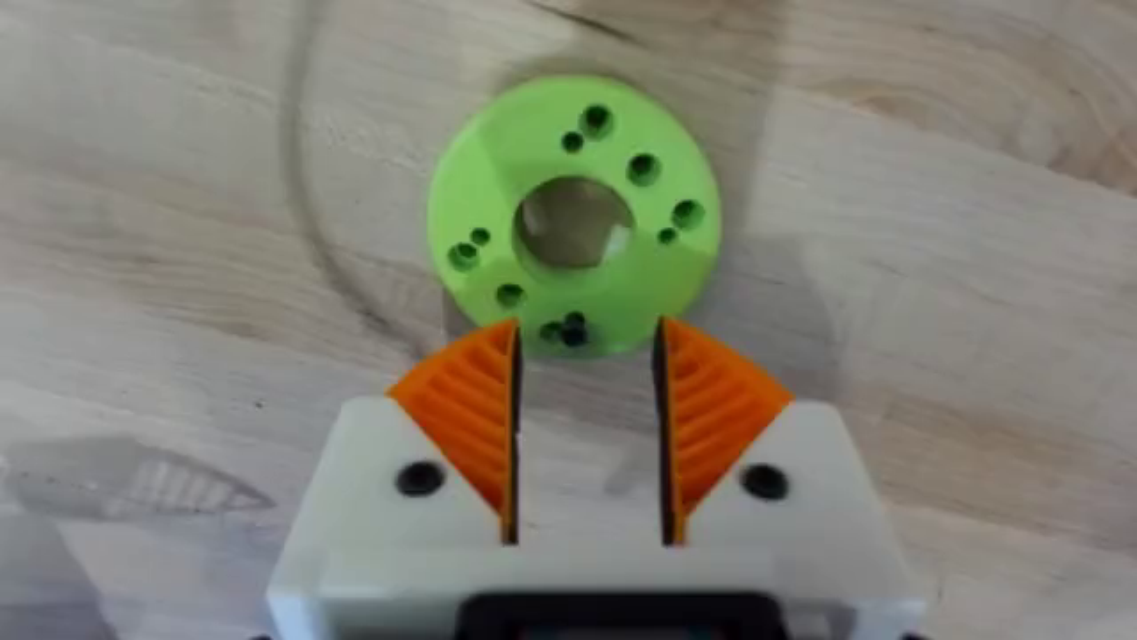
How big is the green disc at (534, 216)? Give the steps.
Real size ≈ 8.6 cm
Opposite edges: (429, 216), (718, 216)
Size in the image = 718 − 429 = 289 px
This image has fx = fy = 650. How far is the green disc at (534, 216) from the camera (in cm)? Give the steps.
Depth = focal length × real size / size in the image = 650 × 8.6 / 289 = 19.3 cm
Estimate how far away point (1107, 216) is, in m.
0.214
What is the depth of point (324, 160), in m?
0.207
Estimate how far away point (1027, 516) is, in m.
0.274
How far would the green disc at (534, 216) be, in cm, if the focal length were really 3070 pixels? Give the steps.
Depth = focal length × real size / size in the image = 3070 × 8.6 / 289 = 91.4 cm
